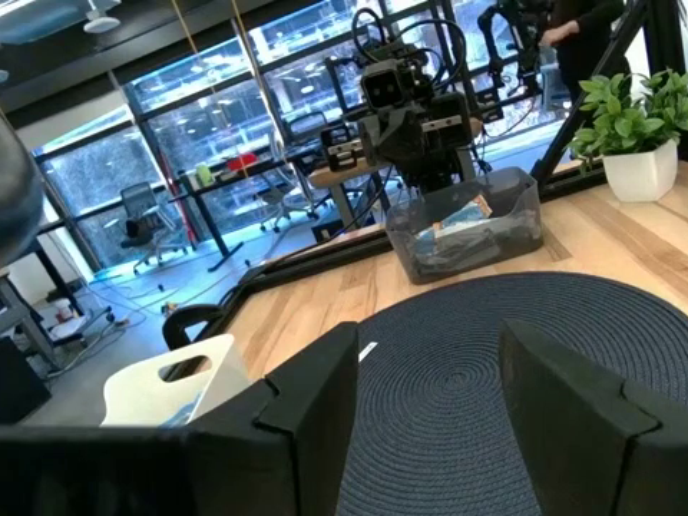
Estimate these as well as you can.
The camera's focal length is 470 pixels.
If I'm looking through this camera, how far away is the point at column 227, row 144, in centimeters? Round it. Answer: Approximately 457 centimeters.
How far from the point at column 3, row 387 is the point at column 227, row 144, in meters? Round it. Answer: roughly 2.64 meters
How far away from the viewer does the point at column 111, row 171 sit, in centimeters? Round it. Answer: Depth: 475 centimeters.
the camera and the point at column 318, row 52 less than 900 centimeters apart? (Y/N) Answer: Y
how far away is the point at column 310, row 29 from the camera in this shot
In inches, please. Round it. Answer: Estimated at 165 inches.
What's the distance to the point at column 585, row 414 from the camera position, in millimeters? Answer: Around 64 millimeters.
